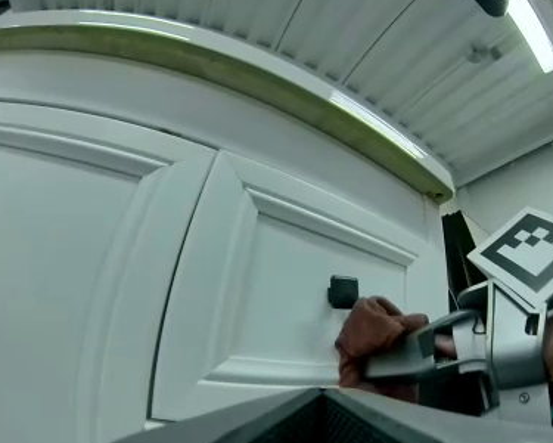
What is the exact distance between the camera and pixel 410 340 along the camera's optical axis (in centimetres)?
11.8

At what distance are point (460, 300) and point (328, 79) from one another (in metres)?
2.432

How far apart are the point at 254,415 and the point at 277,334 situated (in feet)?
0.346

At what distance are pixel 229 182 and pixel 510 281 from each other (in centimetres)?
22.1

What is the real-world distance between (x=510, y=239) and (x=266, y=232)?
7.51 inches

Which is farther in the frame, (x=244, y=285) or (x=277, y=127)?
(x=277, y=127)

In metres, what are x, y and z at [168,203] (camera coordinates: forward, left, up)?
(0.179, 0.086, 0.017)

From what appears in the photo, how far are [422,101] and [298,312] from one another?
8.287ft

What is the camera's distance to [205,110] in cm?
23.5

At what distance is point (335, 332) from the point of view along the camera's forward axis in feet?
0.601

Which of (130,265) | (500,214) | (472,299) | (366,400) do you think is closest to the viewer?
(366,400)

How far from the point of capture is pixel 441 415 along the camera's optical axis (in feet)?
0.152

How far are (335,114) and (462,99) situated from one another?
95.91 inches

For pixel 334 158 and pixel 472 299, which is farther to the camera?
pixel 334 158

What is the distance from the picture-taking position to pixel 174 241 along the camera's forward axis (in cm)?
16.8

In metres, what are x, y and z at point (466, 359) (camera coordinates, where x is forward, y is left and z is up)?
(0.084, -0.112, -0.077)

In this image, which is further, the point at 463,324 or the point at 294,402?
the point at 463,324

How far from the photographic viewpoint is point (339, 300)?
7.17 inches

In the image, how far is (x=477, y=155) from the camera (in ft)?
6.639

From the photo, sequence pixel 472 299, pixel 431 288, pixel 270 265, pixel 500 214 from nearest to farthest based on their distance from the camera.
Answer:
1. pixel 472 299
2. pixel 270 265
3. pixel 431 288
4. pixel 500 214

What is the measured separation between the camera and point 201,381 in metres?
0.129

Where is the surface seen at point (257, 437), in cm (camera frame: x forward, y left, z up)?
(5.0, 0.9, -6.7)

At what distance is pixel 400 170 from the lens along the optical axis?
30.5cm
